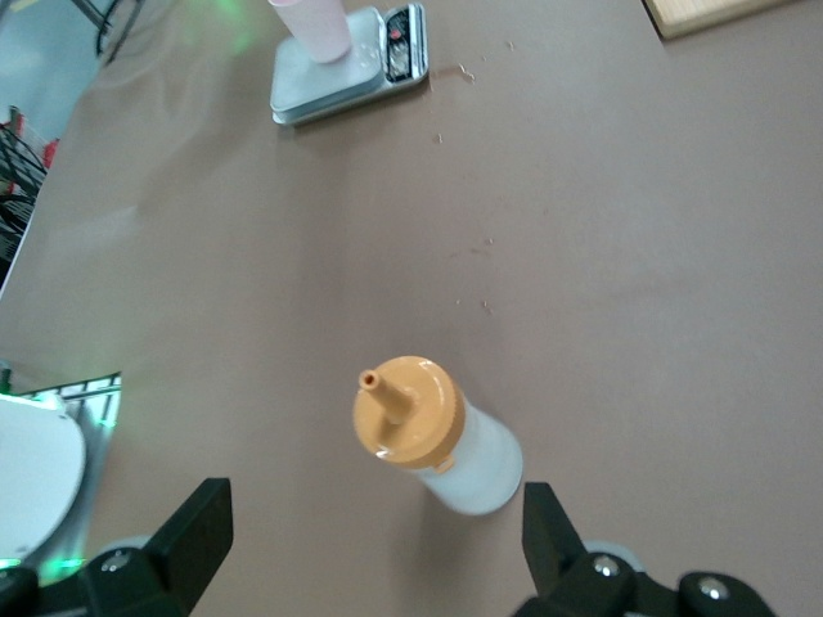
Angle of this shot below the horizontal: 57°
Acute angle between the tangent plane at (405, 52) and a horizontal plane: 3°
